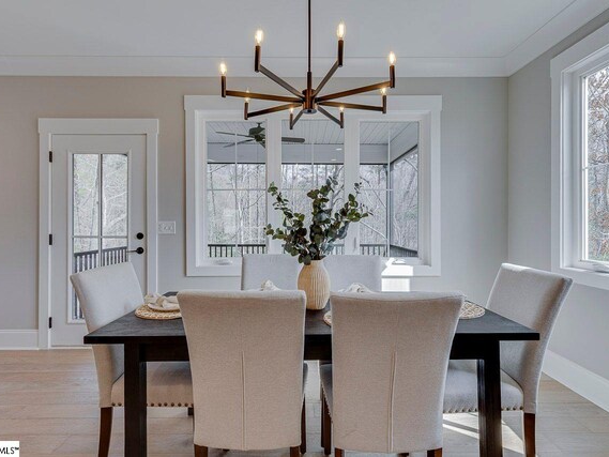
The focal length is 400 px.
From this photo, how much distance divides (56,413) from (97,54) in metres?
2.81

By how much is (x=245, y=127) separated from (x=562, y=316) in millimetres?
3036

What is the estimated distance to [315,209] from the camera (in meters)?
1.89

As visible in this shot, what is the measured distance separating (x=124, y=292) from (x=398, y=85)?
2.85 meters

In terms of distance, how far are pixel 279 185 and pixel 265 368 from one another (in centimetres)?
242

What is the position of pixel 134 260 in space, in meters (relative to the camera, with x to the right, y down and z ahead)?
(-1.53, 0.29, 3.58)

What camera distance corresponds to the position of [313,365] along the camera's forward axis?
328cm

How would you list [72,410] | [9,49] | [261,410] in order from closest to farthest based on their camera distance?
[261,410]
[72,410]
[9,49]

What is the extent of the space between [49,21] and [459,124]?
3.37 m

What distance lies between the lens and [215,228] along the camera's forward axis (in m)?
3.72

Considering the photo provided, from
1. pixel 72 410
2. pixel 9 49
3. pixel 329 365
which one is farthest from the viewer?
pixel 9 49

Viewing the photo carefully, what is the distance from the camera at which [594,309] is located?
2.53 metres

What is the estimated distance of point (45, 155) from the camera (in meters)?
3.57

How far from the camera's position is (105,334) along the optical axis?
1526mm

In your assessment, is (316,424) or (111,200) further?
(111,200)

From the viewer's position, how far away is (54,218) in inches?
141

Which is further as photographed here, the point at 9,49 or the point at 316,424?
the point at 9,49

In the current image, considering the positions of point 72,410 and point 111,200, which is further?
point 111,200

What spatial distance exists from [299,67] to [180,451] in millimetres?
3019

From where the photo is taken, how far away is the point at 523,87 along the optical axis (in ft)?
10.9

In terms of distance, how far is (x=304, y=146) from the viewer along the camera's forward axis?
3.67 m

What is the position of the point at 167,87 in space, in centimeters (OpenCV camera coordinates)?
(-123, -127, 358)

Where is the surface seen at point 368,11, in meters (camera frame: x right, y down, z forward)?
(0.43, -1.47, 2.66)
